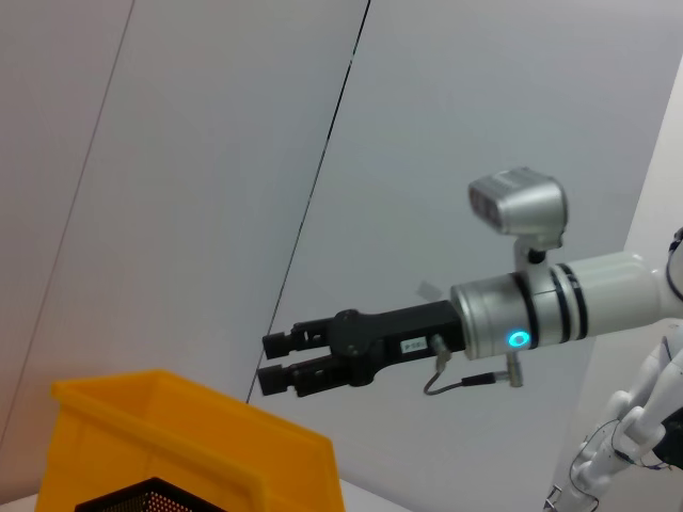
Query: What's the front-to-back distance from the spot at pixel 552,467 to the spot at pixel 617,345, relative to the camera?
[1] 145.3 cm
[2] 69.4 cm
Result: [1] 145.3 cm
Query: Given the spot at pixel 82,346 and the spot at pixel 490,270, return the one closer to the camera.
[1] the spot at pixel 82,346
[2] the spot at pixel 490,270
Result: [1] the spot at pixel 82,346
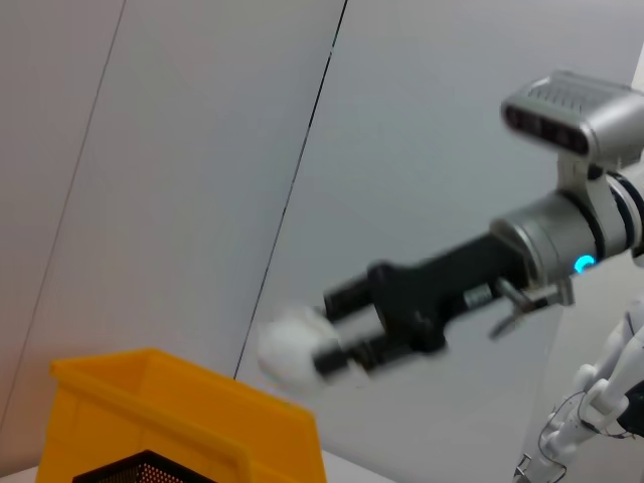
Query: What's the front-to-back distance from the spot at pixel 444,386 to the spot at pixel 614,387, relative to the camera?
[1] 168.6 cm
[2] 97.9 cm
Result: [2] 97.9 cm
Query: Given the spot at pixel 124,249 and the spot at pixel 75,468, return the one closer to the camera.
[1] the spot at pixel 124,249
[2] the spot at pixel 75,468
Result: [2] the spot at pixel 75,468
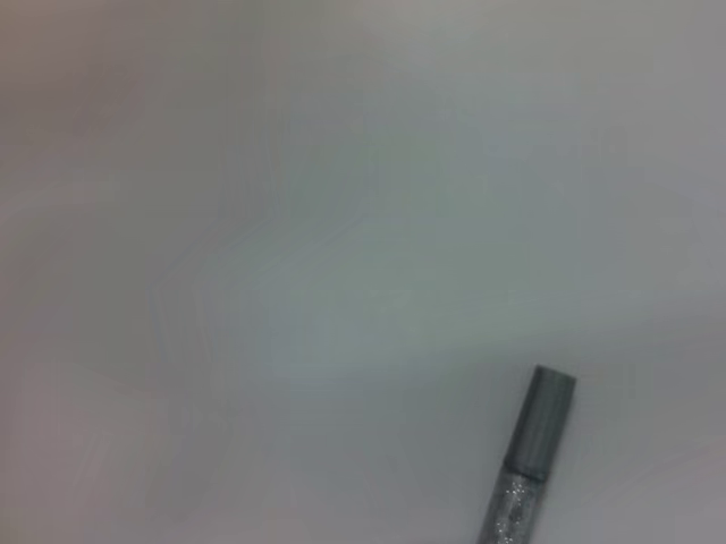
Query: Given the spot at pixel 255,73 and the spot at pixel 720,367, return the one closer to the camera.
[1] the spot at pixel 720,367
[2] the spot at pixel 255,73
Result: [1] the spot at pixel 720,367
